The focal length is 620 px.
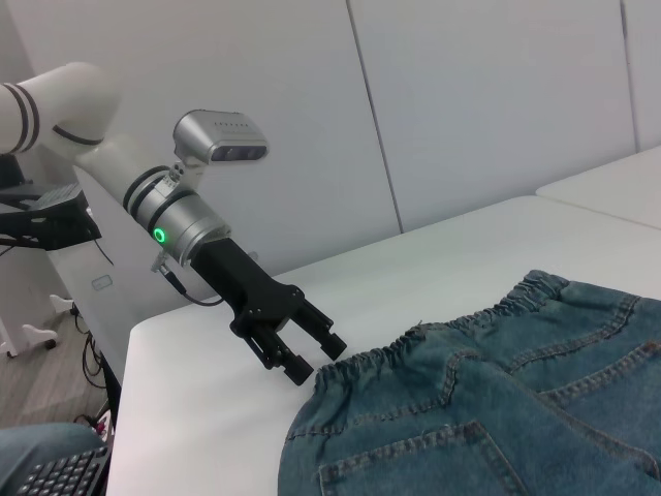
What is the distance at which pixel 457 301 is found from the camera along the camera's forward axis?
2.072 ft

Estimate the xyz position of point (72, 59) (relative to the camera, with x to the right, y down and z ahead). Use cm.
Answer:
(-30.5, -21.9, 72.8)

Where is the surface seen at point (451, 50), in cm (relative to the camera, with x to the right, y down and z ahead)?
(15.1, -26.3, 82.9)

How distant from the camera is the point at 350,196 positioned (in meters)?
0.863

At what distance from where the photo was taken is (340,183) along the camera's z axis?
2.799 feet

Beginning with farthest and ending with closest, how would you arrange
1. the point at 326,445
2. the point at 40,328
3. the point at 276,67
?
the point at 40,328 → the point at 276,67 → the point at 326,445

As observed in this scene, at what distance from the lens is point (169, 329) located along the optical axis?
0.779m

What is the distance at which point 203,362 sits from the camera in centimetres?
65.7

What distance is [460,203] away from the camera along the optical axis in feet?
2.968

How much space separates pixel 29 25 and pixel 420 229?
545 mm

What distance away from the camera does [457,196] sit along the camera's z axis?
0.900 m

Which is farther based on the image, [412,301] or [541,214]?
[541,214]

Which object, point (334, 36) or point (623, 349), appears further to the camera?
point (334, 36)

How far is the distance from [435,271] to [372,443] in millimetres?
318

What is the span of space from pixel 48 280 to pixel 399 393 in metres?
2.681

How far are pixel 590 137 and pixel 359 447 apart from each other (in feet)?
2.206

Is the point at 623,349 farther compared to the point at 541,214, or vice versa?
the point at 541,214

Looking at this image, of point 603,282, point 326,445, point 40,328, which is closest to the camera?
point 326,445

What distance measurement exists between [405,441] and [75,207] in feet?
3.533

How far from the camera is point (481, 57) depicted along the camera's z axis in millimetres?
842

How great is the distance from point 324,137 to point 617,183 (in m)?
0.398

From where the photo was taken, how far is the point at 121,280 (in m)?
0.829

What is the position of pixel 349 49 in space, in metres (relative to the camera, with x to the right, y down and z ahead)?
(0.016, -0.255, 0.798)
